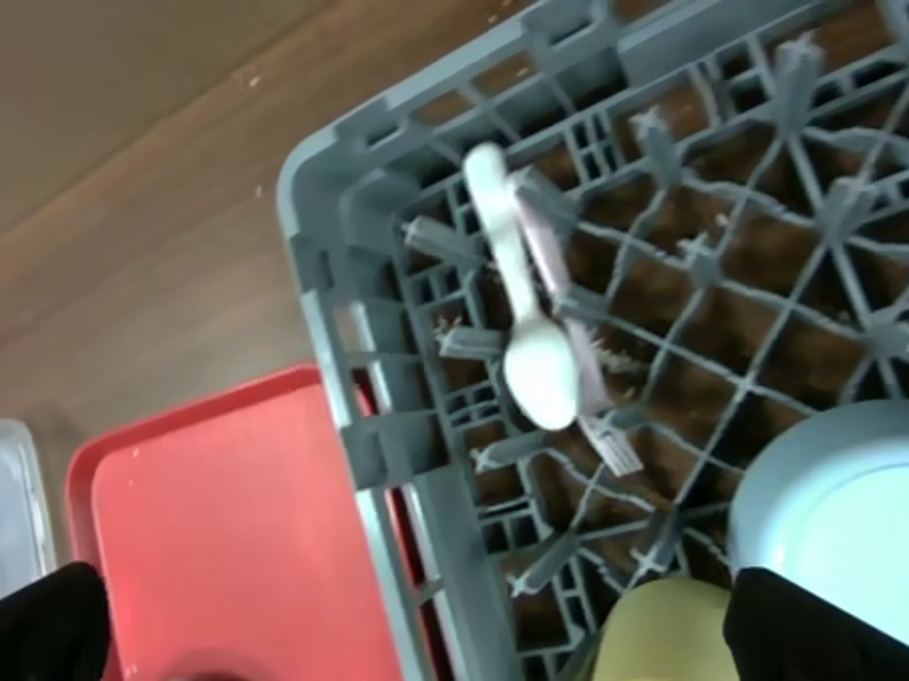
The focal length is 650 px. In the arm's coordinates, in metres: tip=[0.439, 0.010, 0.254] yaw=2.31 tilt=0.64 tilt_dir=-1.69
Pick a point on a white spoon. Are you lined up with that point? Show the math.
White spoon: at (529, 340)
Spot straight below the gripper: (634, 455)
Offset right in the image ~ -0.043 m
Offset up in the image ~ 0.052 m
Image right, in the arm's axes = (cos(yaw), sin(yaw)) = (cos(2.31), sin(2.31)) = (-0.674, 0.739)
Image up, in the arm's axes = (-sin(yaw), cos(yaw)) = (-0.739, -0.674)
Move = offset right * image right + offset up * image up = -0.043 * (-0.674, 0.739) + 0.052 * (-0.739, -0.674) = (-0.009, -0.067) m
Target = tip + move = (0.439, 0.010) + (-0.009, -0.067) = (0.430, -0.057) m
Distance to move = sqrt((-0.009)**2 + (-0.067)**2) = 0.068 m
Lined up (within 0.02 m)? 0.068 >= 0.02, so no
